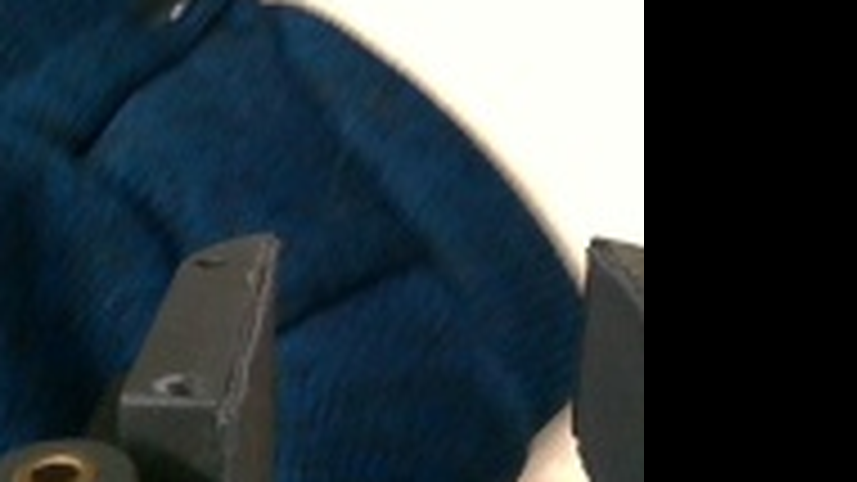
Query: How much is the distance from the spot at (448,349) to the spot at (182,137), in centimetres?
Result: about 5.5 centimeters
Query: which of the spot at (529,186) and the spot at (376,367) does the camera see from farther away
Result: the spot at (529,186)
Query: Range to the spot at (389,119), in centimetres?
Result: about 16.4 centimeters
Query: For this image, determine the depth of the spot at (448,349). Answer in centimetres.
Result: about 13.3 centimeters
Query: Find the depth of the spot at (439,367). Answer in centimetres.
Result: about 13.1 centimeters
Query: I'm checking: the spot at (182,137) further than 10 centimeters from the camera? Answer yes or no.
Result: yes
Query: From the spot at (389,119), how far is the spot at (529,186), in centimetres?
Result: about 2.8 centimeters
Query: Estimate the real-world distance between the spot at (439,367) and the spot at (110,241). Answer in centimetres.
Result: about 5.1 centimeters
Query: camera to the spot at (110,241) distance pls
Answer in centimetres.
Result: about 14.4 centimeters
